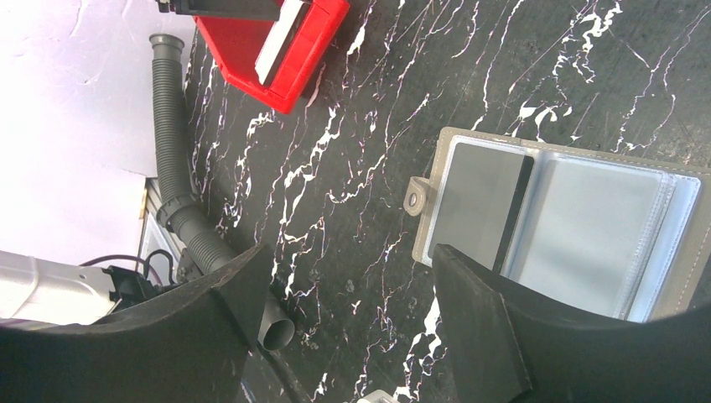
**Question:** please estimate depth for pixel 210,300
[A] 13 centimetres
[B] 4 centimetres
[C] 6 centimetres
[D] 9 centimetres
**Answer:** D

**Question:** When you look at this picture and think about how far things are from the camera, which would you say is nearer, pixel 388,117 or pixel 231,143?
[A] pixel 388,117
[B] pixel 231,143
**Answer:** A

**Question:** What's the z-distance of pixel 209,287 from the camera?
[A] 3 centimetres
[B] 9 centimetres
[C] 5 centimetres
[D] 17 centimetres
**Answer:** B

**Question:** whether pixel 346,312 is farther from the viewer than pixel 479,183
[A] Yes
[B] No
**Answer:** A

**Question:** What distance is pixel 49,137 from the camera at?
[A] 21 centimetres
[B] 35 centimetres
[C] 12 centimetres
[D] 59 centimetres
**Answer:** D

